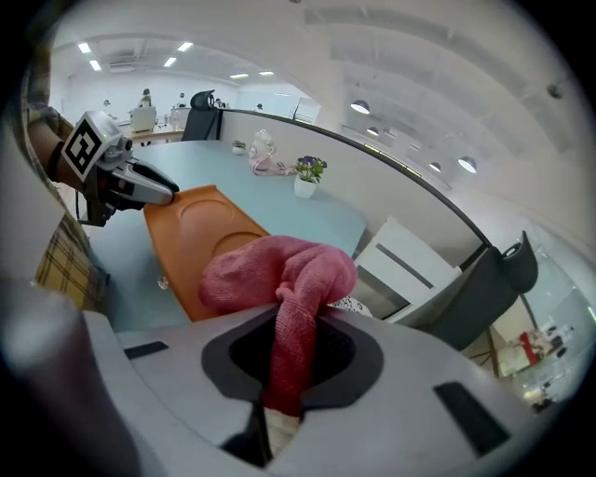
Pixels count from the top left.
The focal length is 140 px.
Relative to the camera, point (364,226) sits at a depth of 51.3 centimeters.
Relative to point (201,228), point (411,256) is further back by 25.7 centimeters.
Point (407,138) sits 356.7 centimeters from the camera.
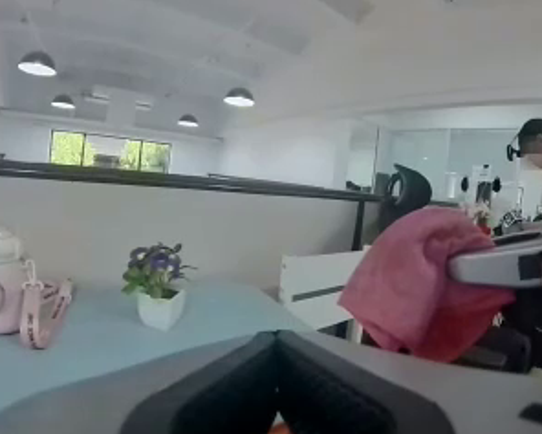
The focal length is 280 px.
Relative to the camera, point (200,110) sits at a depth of 546.2 centimeters.
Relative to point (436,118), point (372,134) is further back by 94.3 centimeters.
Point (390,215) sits 100.5 centimeters from the camera.
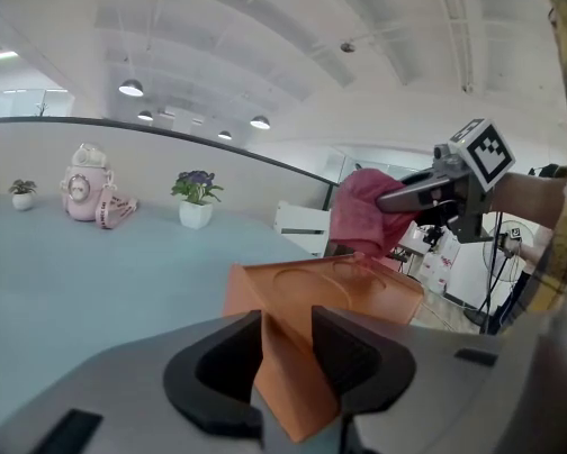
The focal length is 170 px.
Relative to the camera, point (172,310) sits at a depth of 16.9 centimeters.
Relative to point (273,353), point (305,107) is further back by 380.3 centimeters.
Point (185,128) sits 437.9 centimeters from the camera.
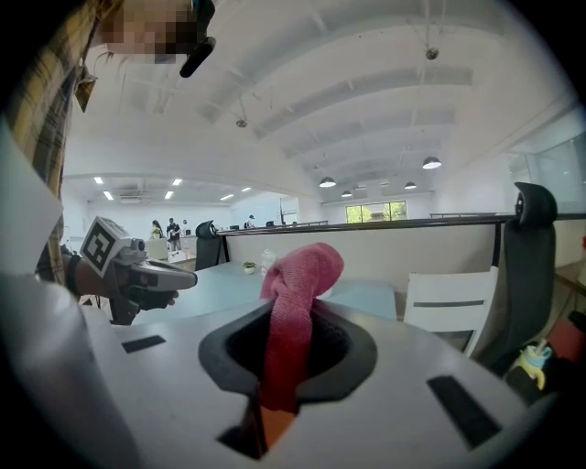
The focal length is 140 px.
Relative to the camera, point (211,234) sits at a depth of 114.9 centimeters.
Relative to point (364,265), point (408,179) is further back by 376.7 centimeters.
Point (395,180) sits 468.6 centimeters from the camera.
